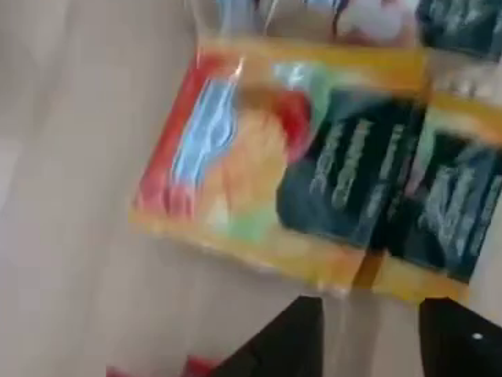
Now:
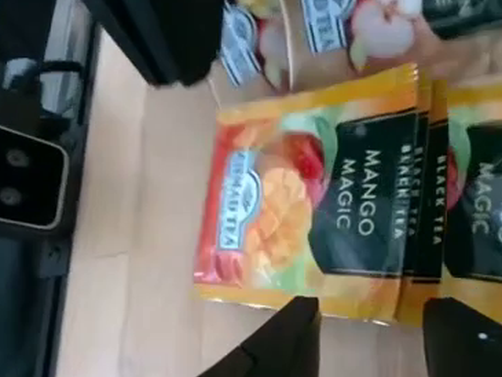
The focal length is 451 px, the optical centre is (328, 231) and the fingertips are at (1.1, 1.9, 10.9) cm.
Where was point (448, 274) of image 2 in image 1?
[388, 253]
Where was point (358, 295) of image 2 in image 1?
[316, 258]
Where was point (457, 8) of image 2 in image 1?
[445, 23]
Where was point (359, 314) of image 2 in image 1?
[314, 275]
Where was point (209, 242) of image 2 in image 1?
[161, 168]
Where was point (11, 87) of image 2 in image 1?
out of view
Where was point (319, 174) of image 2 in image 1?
[303, 131]
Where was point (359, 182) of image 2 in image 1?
[344, 149]
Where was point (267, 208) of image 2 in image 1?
[238, 150]
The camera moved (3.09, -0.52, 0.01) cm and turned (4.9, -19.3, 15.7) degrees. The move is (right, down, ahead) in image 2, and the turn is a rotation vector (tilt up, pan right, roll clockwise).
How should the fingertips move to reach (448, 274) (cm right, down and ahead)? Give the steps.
Same point in image 1: (388, 253)
Lens distortion: small
With the camera's turn undone = (388, 253) rotated by (-4.9, 19.3, -15.7) degrees = (566, 255)
Shift in x = 566 - 448 = 118 px
Pixels from centre = 566 - 328 = 238 px
Depth = (focal length × move right - pixels from centre × move ahead) / shift = (451 × 3.09 - 238 × 0.01) / 118 = (1393.59 - 2.38) / 118 = 1391.21 / 118 = 11.8 cm
Right of the camera = (x - centre x) × depth / focal length = (448 - 328) × 11.8 / 451 = 3.1 cm
Down from the camera = (y - centre y) × depth / focal length = (274 - 231) × 11.8 / 451 = 1.1 cm
Offset = (right, down, depth) - fingertips = (3.1, 1.1, 11.8) - (1.1, 1.9, 10.9) = (2.0, -0.8, 0.9) cm
Between the fingers? maybe
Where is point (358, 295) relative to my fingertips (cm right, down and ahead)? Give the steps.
Same point in image 1: (316, 258)
Lens distortion: small
With the camera's turn undone = (316, 258) rotated by (-4.9, 19.3, -15.7) degrees = (485, 280)
Shift in x = 485 - 358 = 127 px
Pixels from centre = 485 - 328 = 157 px
Depth = (focal length × move right - pixels from centre × move ahead) / shift = (451 × 3.09 - 157 × 0.01) / 127 = (1393.59 - 1.57) / 127 = 1392.02 / 127 = 11.0 cm
Right of the camera = (x - centre x) × depth / focal length = (358 - 328) × 11.0 / 451 = 0.7 cm
Down from the camera = (y - centre y) × depth / focal length = (295 - 231) × 11.0 / 451 = 1.6 cm
Offset = (right, down, depth) - fingertips = (0.7, 1.6, 11.0) - (1.1, 1.9, 10.9) = (-0.4, -0.3, 0.1) cm
Between the fingers? yes
